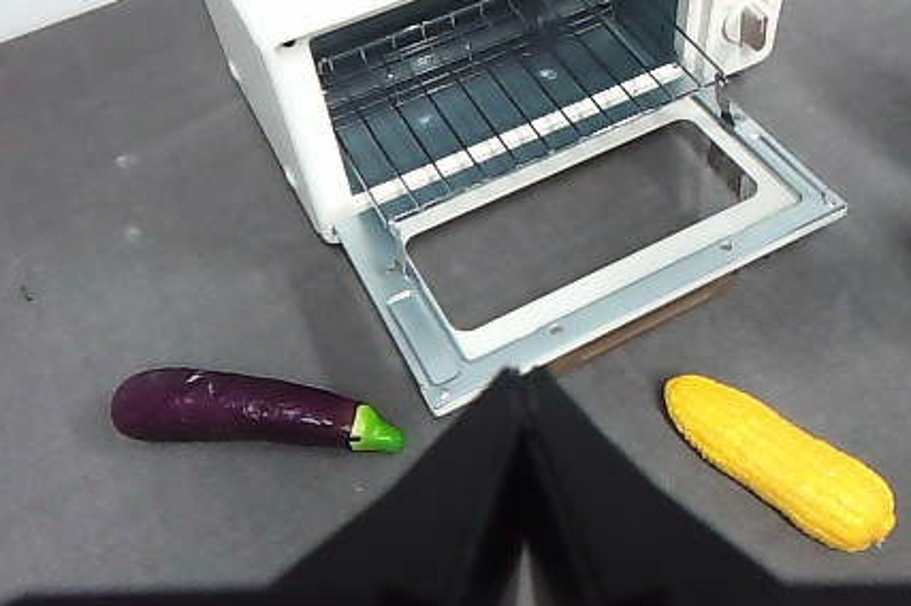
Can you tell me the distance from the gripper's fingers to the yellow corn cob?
around 16.7in
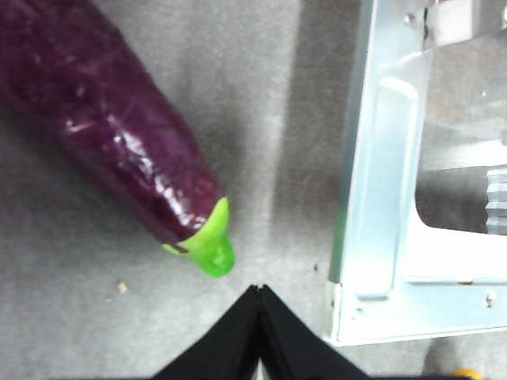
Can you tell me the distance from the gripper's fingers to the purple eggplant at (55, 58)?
around 3.4in
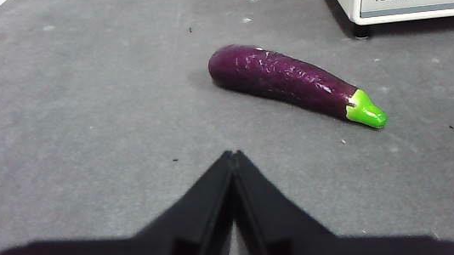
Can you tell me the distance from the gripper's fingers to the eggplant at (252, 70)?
around 9.1in
